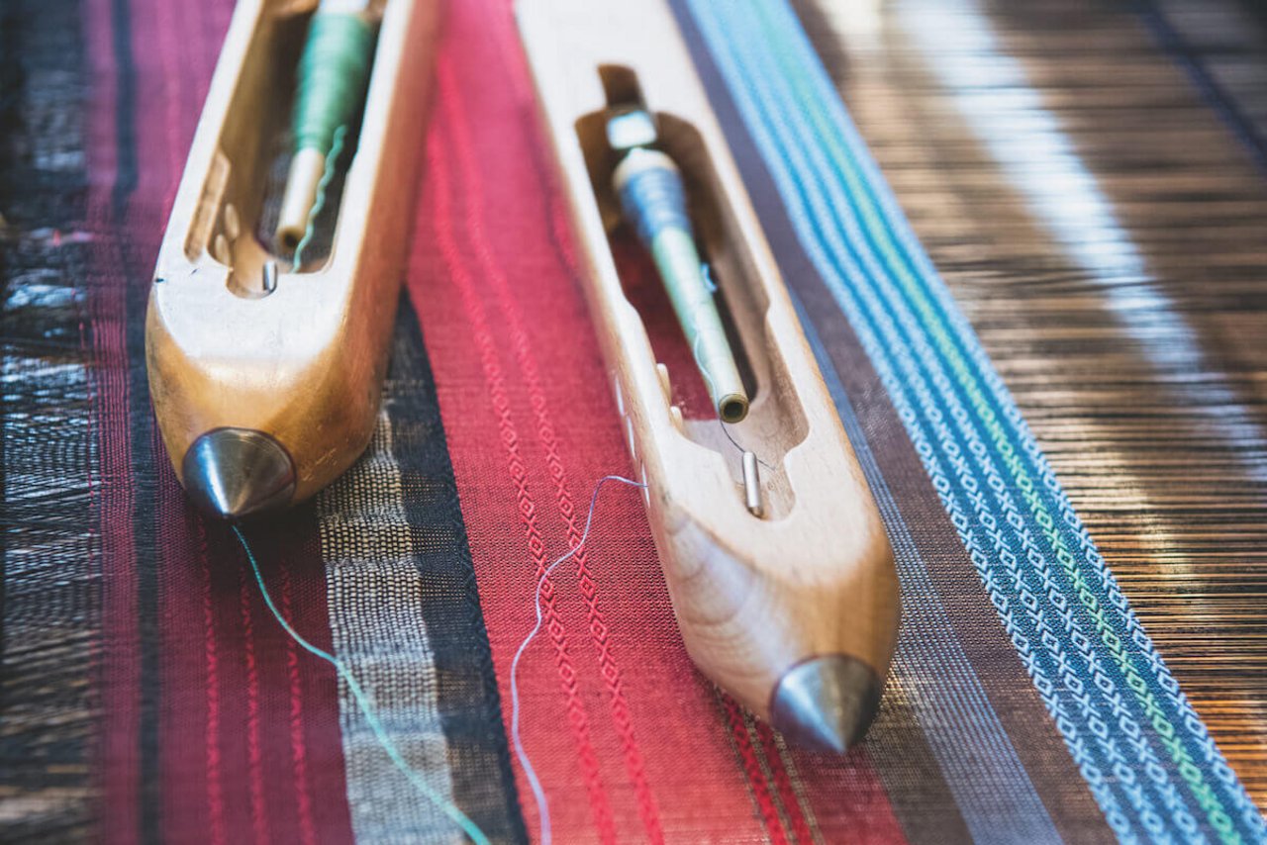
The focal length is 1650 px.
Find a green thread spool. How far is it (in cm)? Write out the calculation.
Pixel: (681, 269)
Edges: (634, 147), (738, 421)
Size in pixels = √((738 - 634)² + (421 - 147)²) = 293 px
Real size ≈ 7.9 cm
Distance = focal length · real size / size in pixels = 1650 · 7.9 / 293 = 44.5 cm
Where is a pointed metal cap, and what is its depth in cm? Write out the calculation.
Pixel: (239, 473)
Edges: (181, 468), (294, 478)
Size in pixels = √((294 - 181)² + (478 - 468)²) = 113 px
Real size ≈ 2.6 cm
Distance = focal length · real size / size in pixels = 1650 · 2.6 / 113 = 38.0 cm
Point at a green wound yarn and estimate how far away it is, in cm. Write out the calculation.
Pixel: (331, 77)
Edges: (312, 148), (348, 16)
Size in pixels = √((348 - 312)² + (148 - 16)²) = 137 px
Real size ≈ 3.9 cm
Distance = focal length · real size / size in pixels = 1650 · 3.9 / 137 = 47.0 cm
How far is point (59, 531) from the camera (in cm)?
39.4
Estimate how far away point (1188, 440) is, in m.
0.45
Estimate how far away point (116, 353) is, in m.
0.43
